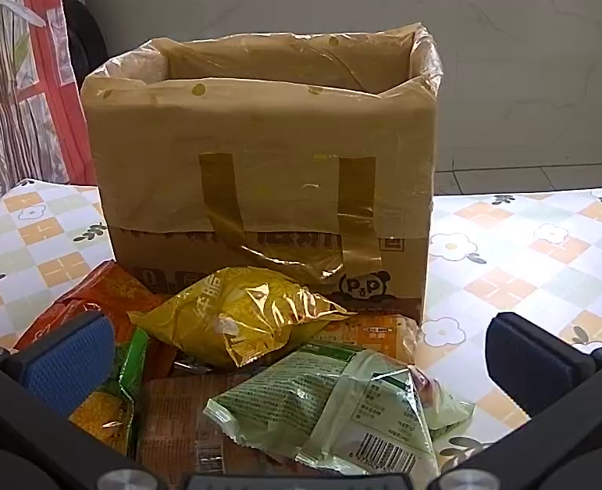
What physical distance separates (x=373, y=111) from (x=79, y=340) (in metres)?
0.34

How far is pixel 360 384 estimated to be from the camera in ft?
1.11

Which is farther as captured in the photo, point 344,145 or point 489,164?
point 489,164

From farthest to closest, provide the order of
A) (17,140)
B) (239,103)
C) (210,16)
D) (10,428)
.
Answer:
1. (210,16)
2. (17,140)
3. (239,103)
4. (10,428)

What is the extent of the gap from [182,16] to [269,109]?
1313mm

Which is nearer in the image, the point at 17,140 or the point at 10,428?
the point at 10,428

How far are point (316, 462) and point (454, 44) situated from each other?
4.969ft

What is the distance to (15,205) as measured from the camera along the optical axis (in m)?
0.77

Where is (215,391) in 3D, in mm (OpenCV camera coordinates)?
(-59, 103, 397)

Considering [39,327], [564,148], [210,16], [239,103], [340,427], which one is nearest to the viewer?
[340,427]

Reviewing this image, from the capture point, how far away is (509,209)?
2.254 feet

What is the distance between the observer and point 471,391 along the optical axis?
17.80 inches

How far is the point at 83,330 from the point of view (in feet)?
0.38

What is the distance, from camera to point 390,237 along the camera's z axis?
0.47 meters

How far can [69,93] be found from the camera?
1006 millimetres

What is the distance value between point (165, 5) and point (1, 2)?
0.84 meters

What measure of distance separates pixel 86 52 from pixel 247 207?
123.5 cm

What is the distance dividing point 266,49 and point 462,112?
125.2cm

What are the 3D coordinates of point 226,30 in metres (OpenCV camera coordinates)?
(-0.217, -0.611, 1.589)

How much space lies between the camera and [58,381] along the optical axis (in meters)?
0.10

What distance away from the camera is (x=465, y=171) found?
1.81 m

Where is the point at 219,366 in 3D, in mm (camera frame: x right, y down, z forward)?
(-60, 90, 422)

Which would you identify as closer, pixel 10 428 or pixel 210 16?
pixel 10 428
